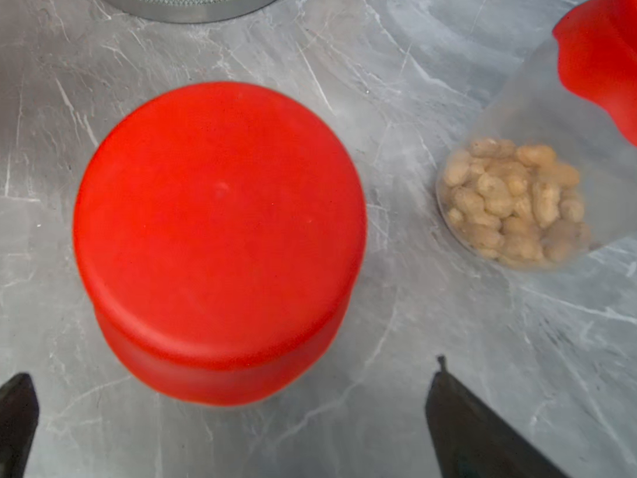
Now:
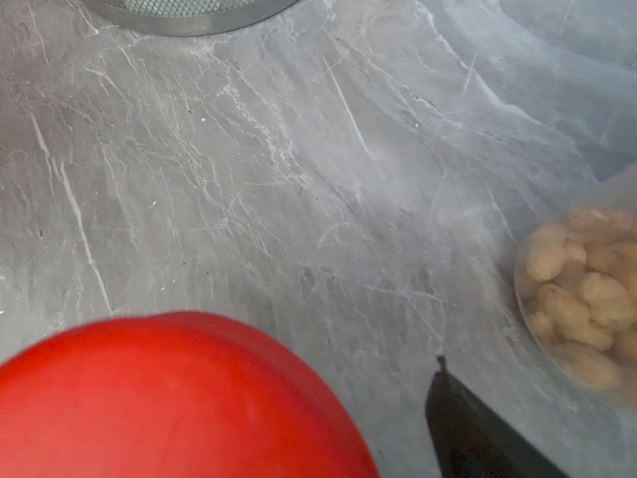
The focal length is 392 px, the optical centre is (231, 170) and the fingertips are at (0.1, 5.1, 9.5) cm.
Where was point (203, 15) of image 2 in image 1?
[201, 5]
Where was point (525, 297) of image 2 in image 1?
[444, 203]
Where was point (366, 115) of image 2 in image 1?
[330, 84]
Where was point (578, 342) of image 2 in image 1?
[477, 224]
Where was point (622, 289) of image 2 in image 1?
[503, 183]
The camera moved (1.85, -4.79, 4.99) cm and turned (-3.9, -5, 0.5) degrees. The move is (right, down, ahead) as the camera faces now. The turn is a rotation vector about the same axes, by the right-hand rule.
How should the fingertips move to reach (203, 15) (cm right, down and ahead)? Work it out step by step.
In image 1: (201, 5)
Lens distortion: small, but non-square pixels can throw off triangulation
Depth by eye ≈ 23.8 cm
Right of the camera ≈ -1.7 cm
Down from the camera ≈ -8.7 cm
Offset = (right, down, depth) − fingertips = (-1.7, -8.7, 23.8) − (0.1, 5.1, 9.5) = (-1.8, -13.8, 14.3) cm
Between the fingers? no
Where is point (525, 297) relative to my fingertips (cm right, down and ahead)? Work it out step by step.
In image 1: (444, 203)
Lens distortion: small
Without the rotation = (444, 203) rotated by (3.9, 5, -0.5) degrees = (490, 175)
Parallax in y = 175 − 297 = -122 px
Pixels from centre = 175 − 170 = 5 px
Depth = (focal length × move down − pixels from centre × move ahead) / parallax = (392 × (-4.79) − 5 × 4.99) / (-122) = (-1877.68 − 24.95) / (-122) = -1902.63 / (-122) = 15.6 cm
Right of the camera ≈ 11.7 cm
Down from the camera ≈ 4.7 cm
Offset = (right, down, depth) − fingertips = (11.7, 4.7, 15.6) − (0.1, 5.1, 9.5) = (11.6, -0.4, 6.1) cm
Between the fingers? no
